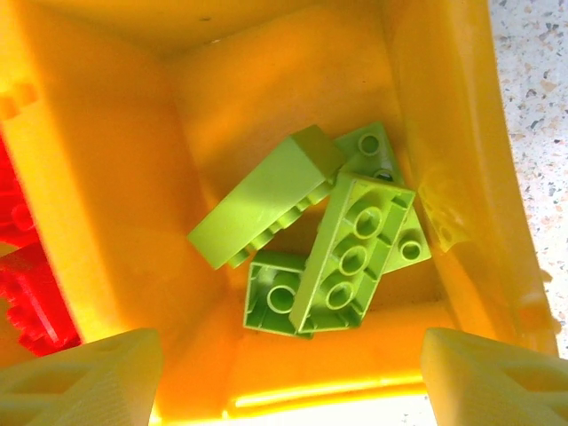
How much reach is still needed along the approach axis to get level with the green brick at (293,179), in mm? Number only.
43
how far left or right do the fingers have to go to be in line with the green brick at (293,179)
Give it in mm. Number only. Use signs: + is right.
1
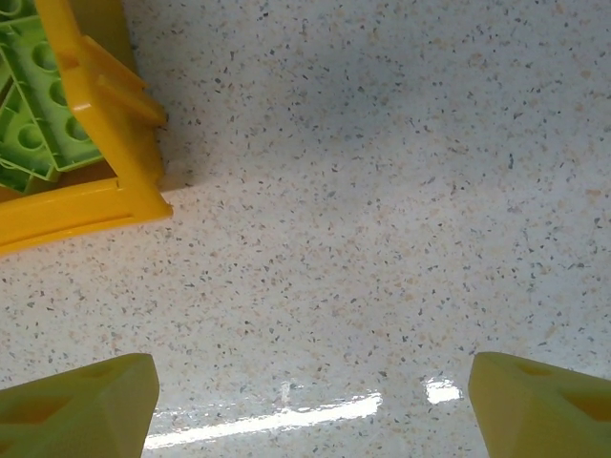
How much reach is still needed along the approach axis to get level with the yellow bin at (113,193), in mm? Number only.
88
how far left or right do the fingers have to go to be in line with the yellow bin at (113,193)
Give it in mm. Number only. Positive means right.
-88
